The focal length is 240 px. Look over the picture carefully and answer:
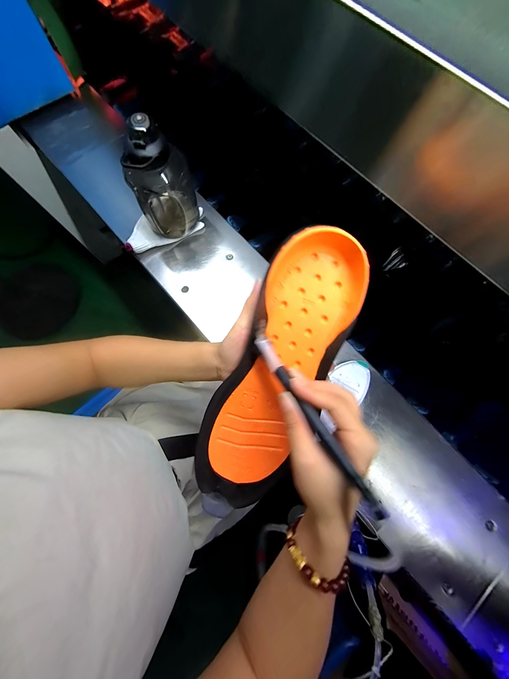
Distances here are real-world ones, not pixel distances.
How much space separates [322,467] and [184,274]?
53.0 centimetres

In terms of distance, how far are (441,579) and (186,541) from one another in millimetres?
480

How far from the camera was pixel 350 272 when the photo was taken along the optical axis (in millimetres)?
237

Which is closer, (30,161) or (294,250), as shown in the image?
(294,250)

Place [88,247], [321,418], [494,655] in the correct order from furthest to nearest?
[88,247], [494,655], [321,418]

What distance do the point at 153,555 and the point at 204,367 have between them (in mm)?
171

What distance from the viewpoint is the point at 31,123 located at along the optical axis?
0.67 metres

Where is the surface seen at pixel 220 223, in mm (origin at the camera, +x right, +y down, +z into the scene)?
(-87, -299, 616)

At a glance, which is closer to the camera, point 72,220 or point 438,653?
point 438,653

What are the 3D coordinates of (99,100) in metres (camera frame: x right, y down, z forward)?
(-0.503, -0.779, 0.774)

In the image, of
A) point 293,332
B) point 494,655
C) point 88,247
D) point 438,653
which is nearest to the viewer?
point 293,332

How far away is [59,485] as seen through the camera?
15.8 cm

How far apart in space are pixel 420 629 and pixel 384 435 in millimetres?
403

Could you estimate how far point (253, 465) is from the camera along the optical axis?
0.27 metres

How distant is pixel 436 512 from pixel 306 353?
0.46 metres

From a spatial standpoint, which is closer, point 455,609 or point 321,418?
point 321,418

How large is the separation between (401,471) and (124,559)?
1.642 ft

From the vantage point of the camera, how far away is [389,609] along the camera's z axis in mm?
475

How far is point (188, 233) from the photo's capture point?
1.912 ft

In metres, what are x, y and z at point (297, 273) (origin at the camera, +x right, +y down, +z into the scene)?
(0.045, -0.070, 0.250)

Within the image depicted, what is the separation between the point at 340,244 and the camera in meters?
0.23

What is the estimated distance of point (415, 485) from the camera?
0.46m

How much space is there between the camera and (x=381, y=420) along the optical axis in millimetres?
495
